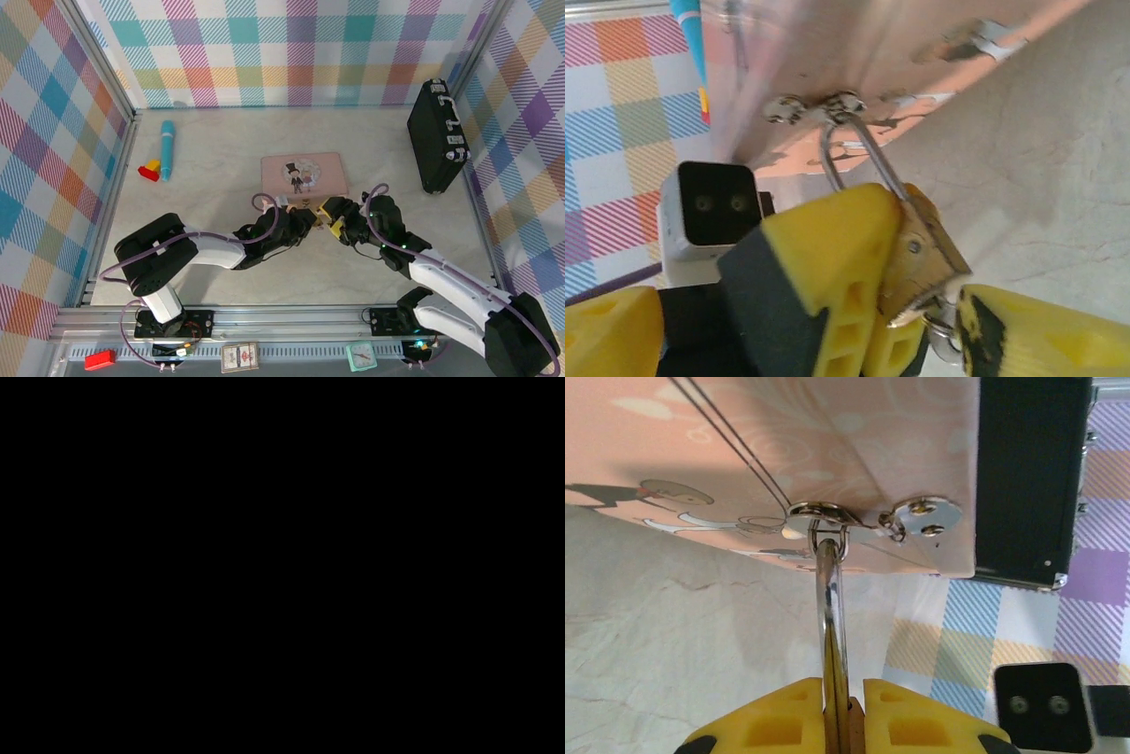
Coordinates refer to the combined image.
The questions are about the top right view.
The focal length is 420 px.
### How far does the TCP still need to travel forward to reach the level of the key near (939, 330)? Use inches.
Approximately 1.1 in.

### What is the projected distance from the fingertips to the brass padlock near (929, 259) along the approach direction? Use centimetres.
Looks like 1.9 cm.

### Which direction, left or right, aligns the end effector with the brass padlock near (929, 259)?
Right.

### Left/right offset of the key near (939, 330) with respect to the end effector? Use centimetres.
Close to 4.3 cm to the right.

